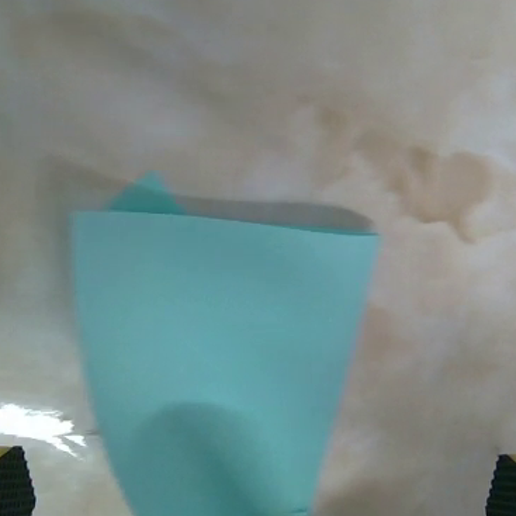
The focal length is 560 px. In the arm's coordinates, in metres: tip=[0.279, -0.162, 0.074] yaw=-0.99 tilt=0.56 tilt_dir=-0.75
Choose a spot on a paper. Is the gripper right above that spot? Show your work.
Paper: pixel (224, 384)
Spot straight below the gripper: (140, 346)
Offset right in the image ≈ 0.024 m
Offset up in the image ≈ -0.018 m
Image right, in the arm's axes = (cos(yaw), sin(yaw)) = (cos(-0.99), sin(-0.99)) = (0.549, -0.836)
Image up, in the arm's axes = (-sin(yaw), cos(yaw)) = (0.836, 0.549)
Move = offset right × image right + offset up × image up = 0.024 × (0.549, -0.836) + (-0.018) × (0.836, 0.549) = (-0.002, -0.030) m
Goal = tip + move = (0.279, -0.162) + (-0.002, -0.030) = (0.277, -0.192) m
Distance to move = √((-0.002)² + (-0.030)²) = 0.030 m
Lined up (within 0.02 m)? 0.030 ≥ 0.02, so no
